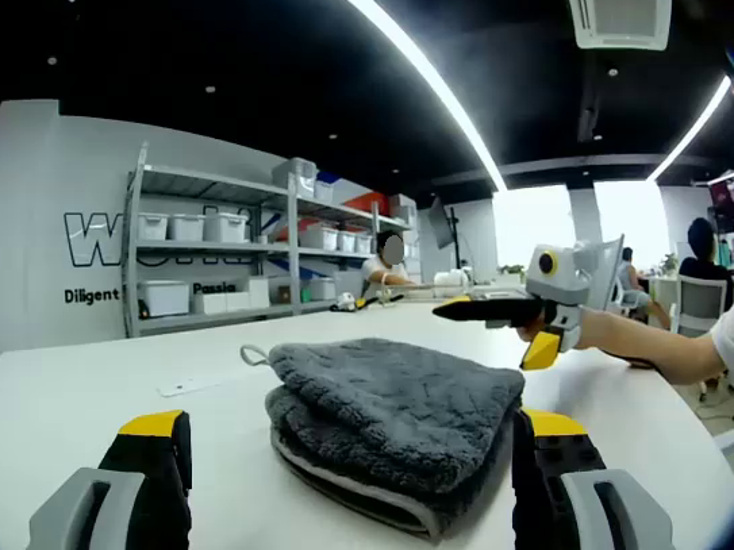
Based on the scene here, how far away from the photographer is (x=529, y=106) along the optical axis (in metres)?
2.743

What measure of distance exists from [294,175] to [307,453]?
2838mm

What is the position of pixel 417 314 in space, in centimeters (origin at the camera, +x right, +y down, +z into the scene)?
(19.0, 14.7, 107.1)

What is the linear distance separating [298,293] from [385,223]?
2.404 meters

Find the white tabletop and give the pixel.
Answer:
[75, 399]

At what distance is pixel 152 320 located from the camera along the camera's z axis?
159.9 centimetres

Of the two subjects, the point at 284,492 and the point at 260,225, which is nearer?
the point at 284,492

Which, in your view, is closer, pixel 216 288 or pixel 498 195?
pixel 216 288

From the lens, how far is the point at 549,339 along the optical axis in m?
0.215

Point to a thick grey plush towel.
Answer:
[392,419]

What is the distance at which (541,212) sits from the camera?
5028mm

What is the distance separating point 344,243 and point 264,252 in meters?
1.036

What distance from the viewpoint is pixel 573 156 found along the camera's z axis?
387.4 centimetres

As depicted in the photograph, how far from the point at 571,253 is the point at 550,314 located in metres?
0.073

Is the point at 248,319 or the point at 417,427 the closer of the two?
the point at 417,427

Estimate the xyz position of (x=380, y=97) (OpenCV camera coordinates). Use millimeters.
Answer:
(167, -1879, 2626)

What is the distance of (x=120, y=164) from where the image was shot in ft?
5.659

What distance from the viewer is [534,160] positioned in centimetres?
431.5

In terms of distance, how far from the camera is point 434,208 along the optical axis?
2390 millimetres
